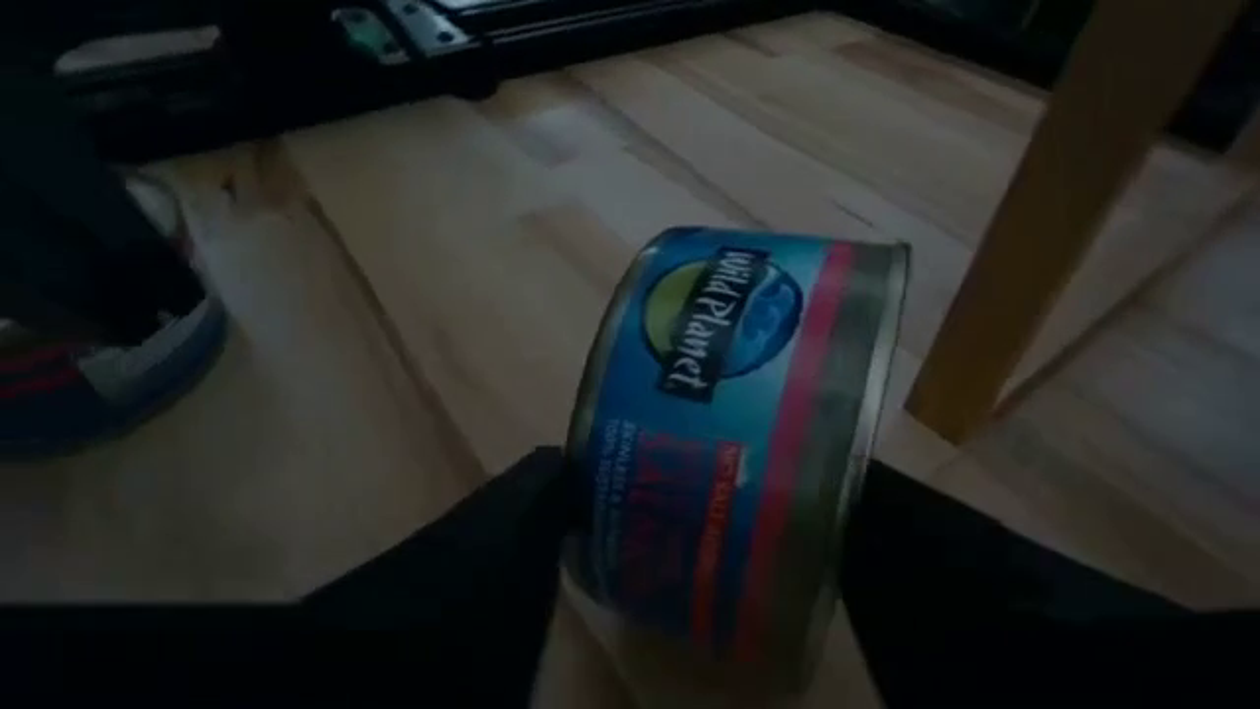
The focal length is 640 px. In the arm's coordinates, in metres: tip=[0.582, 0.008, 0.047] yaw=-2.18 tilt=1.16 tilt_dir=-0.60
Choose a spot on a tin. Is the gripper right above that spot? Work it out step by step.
Tin: at (739, 426)
Spot straight below the gripper: (698, 466)
Gap right in the image ≈ 0.004 m
Gap up in the image ≈ -0.008 m, after correcting for the viewing angle (in raw pixels, the point is above the landing spot)
Image right, in the arm's axes = (cos(yaw), sin(yaw)) = (cos(-2.18), sin(-2.18)) = (-0.572, -0.820)
Image up, in the arm's axes = (-sin(yaw), cos(yaw)) = (0.820, -0.572)
Move = gap right × image right + gap up × image up = 0.004 × (-0.572, -0.820) + (-0.008) × (0.820, -0.572) = (-0.009, 0.001) m
Goal = tip + move = (0.582, 0.008) + (-0.009, 0.001) = (0.573, 0.009) m
Distance to move = √((-0.009)² + 0.001²) = 0.009 m
Lined up (within 0.02 m)? 0.009 < 0.02, so yes
